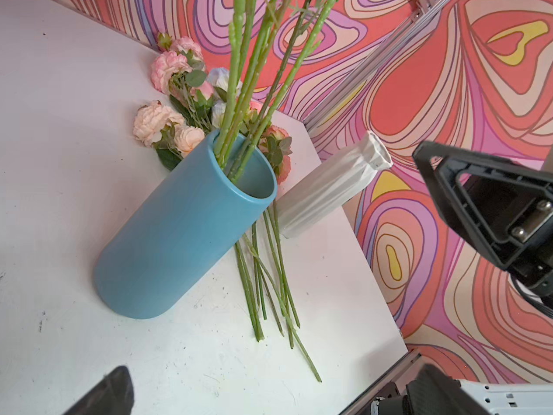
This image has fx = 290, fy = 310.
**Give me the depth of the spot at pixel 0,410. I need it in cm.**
22.2

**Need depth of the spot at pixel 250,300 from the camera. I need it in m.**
0.445

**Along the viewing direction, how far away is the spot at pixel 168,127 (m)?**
0.468

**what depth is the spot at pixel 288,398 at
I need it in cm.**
41.0

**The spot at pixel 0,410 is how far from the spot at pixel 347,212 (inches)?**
33.1

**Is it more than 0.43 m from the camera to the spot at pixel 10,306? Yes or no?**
No

